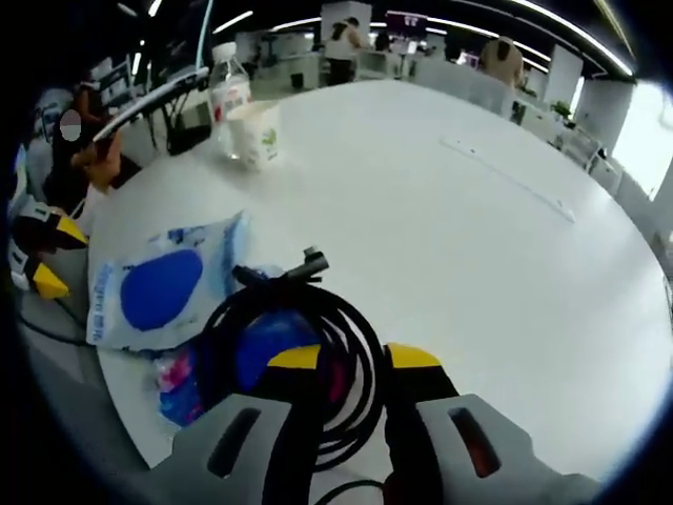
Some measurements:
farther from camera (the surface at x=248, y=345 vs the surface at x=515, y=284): surface at x=515, y=284
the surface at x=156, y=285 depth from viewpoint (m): 0.139
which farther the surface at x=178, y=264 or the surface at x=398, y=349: surface at x=178, y=264
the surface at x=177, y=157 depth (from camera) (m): 0.311
